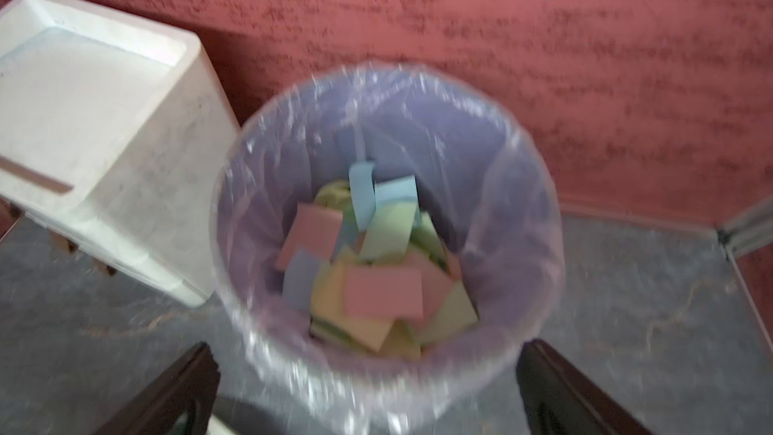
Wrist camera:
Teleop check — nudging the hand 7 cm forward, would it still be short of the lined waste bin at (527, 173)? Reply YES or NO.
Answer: YES
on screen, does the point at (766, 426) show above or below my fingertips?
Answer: below
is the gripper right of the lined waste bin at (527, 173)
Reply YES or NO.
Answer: NO
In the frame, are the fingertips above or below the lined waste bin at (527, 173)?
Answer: below
